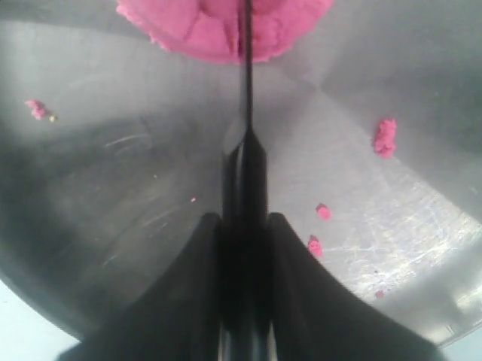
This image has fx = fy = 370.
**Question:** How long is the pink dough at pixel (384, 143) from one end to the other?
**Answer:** Roughly 1.5 centimeters at its longest.

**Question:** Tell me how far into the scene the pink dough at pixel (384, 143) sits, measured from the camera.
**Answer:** 14.4 centimeters, roughly.

